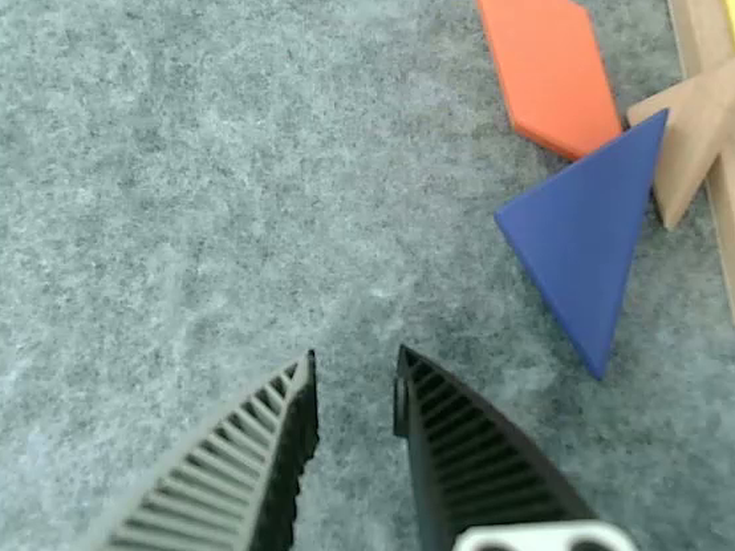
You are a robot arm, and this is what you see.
> i need the depth for the dark blue triangle at pixel [587, 233]
142 mm.
> Guess how far the surface at [577, 367] is from the lens.
147 mm.
> Quick one: depth of the surface at [556, 226]?
144 mm.
> How far back from the lens is the surface at [475, 311]?
152 mm.
> Please give distance of the dark blue triangle at pixel [587, 233] from the surface at [707, 240].
37 mm.
> Quick one: depth of the surface at [467, 112]?
165 mm.
> Please tell me the depth of the surface at [707, 240] as seen from the camera.
152 mm.
